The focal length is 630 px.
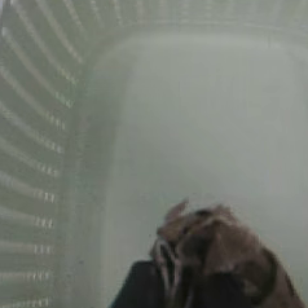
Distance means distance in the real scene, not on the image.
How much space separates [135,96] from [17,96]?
0.07 meters

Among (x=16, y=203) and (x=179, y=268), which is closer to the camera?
(x=179, y=268)

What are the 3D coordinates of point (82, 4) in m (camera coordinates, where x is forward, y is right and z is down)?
(0.251, -0.028, -0.059)

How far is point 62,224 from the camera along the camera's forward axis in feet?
0.89

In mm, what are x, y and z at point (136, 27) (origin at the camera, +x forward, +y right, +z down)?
(284, -8, -56)

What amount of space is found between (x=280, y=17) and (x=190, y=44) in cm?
4.2

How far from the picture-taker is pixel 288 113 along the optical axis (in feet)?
0.92

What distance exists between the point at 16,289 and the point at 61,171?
0.06 metres

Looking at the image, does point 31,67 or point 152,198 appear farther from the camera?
point 152,198

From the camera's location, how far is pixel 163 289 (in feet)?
0.35

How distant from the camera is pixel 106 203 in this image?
27.5cm

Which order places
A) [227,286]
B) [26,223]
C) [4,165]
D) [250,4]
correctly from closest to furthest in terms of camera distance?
[227,286], [4,165], [26,223], [250,4]

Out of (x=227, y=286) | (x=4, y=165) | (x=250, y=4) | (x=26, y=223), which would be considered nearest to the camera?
(x=227, y=286)

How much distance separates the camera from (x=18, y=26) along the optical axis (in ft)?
0.71

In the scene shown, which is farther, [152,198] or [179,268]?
[152,198]

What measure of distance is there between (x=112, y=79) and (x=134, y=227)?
6.6 cm

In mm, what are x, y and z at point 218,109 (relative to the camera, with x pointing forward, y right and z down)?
(282, 29, -20)

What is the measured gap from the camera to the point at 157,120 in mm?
281

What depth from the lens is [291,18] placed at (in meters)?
0.27

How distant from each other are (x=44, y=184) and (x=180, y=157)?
61mm

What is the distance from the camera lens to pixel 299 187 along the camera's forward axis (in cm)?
27.6

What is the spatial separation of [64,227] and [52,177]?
0.02m

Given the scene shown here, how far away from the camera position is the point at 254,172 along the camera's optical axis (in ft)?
0.91
